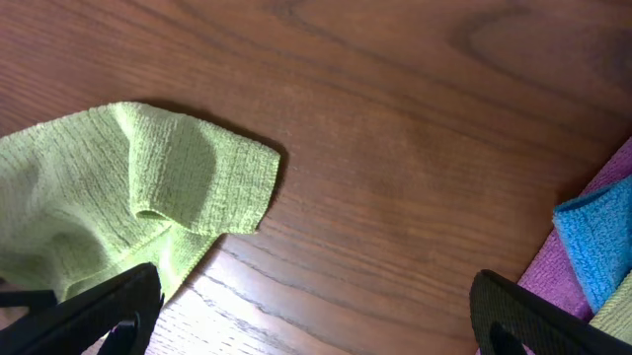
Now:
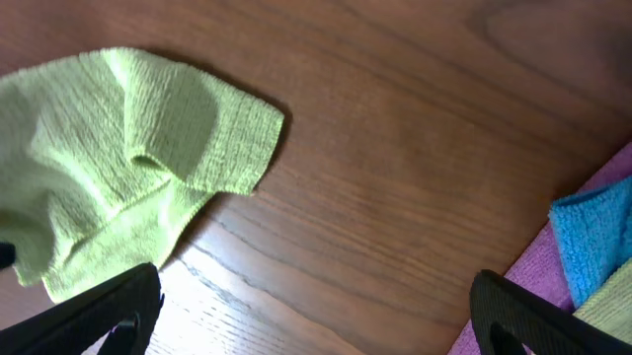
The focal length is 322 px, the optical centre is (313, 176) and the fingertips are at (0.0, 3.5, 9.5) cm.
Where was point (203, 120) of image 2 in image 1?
[204, 168]
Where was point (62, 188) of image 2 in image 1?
[71, 236]
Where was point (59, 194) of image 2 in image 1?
[68, 242]
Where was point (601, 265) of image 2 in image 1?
[613, 268]
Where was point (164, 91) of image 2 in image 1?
[165, 145]
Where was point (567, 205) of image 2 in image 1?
[569, 210]
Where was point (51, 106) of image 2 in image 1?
[64, 158]
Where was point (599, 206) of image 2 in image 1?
[602, 208]
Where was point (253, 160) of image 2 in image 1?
[253, 201]
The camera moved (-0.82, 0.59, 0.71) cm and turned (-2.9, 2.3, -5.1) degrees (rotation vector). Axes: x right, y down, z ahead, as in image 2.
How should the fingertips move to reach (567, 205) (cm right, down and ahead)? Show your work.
Same point in image 1: (569, 210)
Lens distortion: small
Corrected for the turn = (569, 210) rotated by (2.9, -2.3, 5.1) degrees = (544, 214)
Shift in x = 544 - 567 = -23 px
Pixels from centre = 544 - 313 = 231 px
Depth = (focal length * move right - pixels from centre * move ahead) / shift = (322 * (-0.82) - 231 * 0.71) / (-23) = (-264.04 - 164.01) / (-23) = -428.05 / (-23) = 18.6 cm
Right of the camera ~ 14.9 cm
Down from the camera ~ 1.7 cm
Offset = (right, down, depth) - fingertips = (14.9, 1.7, 18.6) - (0.0, 3.5, 9.5) = (14.9, -1.8, 9.1) cm
Between the fingers? no
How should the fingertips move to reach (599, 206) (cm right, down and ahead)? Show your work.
Same point in image 1: (602, 208)
Lens distortion: small
Corrected for the turn = (602, 208) rotated by (2.9, -2.3, 5.1) degrees = (575, 215)
Shift in x = 575 - 599 = -24 px
Pixels from centre = 575 - 313 = 262 px
Depth = (focal length * move right - pixels from centre * move ahead) / shift = (322 * (-0.82) - 262 * 0.71) / (-24) = (-264.04 - 186.02) / (-24) = -450.06 / (-24) = 18.8 cm
Right of the camera ~ 17.0 cm
Down from the camera ~ 1.8 cm
Offset = (right, down, depth) - fingertips = (17.0, 1.8, 18.8) - (0.0, 3.5, 9.5) = (17.0, -1.7, 9.3) cm
Between the fingers? no
